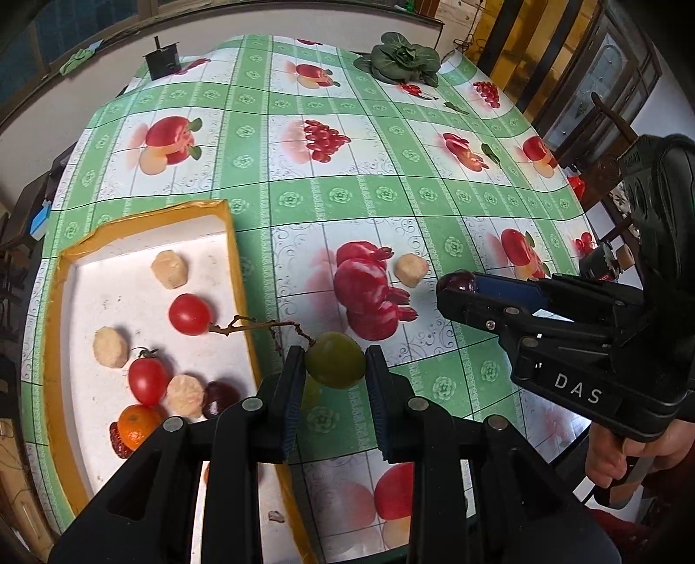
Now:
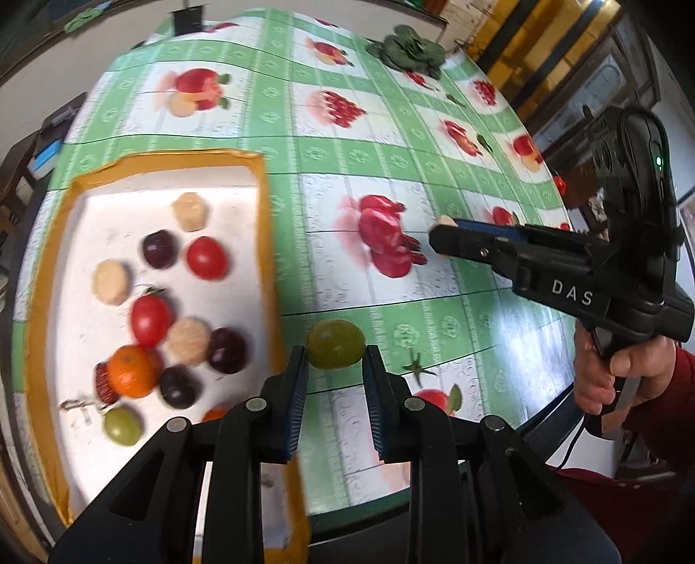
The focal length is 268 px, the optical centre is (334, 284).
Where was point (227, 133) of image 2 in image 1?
[199, 187]
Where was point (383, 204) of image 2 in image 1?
[366, 252]
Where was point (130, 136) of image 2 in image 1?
[106, 200]
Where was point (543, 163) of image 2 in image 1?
[557, 166]
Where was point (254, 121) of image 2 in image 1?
[226, 169]
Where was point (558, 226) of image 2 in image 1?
[579, 239]
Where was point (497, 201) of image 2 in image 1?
[507, 222]
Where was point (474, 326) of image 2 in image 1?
[474, 383]
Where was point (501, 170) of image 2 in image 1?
[511, 182]
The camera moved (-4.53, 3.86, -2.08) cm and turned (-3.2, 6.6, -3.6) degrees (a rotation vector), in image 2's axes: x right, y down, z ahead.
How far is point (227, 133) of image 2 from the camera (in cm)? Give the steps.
Same point in image 1: (199, 187)
Lens distortion: too large to triangulate
Depth ~ 23.7 cm
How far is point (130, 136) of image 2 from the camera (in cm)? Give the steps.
Same point in image 1: (106, 200)
Lens distortion: too large to triangulate
Depth ~ 18.3 cm
